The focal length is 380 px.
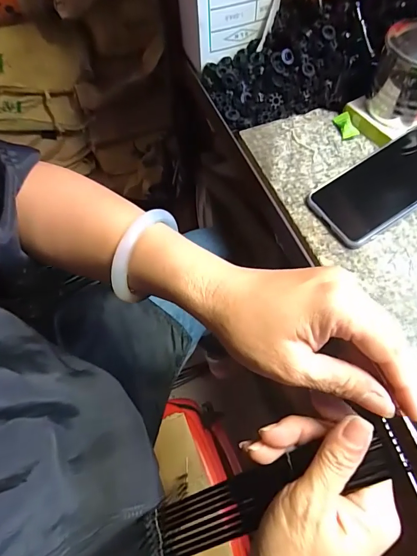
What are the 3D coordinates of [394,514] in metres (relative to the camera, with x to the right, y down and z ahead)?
(0.101, 0.126, 0.207)

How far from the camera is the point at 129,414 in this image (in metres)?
0.353

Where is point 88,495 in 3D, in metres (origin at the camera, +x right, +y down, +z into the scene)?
(-0.079, 0.144, 0.267)

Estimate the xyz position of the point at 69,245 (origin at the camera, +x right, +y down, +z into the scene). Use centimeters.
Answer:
(-9.7, -2.3, 26.9)

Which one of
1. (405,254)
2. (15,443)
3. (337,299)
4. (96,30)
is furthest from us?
(96,30)

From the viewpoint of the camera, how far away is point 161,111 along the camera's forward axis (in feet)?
3.566

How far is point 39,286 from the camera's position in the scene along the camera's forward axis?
343 millimetres

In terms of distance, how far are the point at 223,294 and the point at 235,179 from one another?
0.627 m

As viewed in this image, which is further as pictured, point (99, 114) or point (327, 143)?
point (99, 114)

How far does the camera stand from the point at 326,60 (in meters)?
0.462

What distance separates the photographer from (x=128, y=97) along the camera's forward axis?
1.036 m

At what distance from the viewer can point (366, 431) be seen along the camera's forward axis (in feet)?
0.661

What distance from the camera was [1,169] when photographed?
0.854 ft

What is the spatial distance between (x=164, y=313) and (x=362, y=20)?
434 mm

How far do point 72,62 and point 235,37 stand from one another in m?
0.583

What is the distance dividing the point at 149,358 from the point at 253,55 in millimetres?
418

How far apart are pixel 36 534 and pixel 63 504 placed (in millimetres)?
28

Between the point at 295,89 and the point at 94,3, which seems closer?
the point at 295,89

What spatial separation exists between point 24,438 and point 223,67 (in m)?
0.472

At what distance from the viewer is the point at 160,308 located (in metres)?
0.478

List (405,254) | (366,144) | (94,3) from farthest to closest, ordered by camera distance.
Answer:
(94,3)
(366,144)
(405,254)

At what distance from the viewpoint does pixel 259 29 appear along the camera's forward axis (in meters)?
0.484

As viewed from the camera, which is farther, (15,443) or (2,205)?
(2,205)
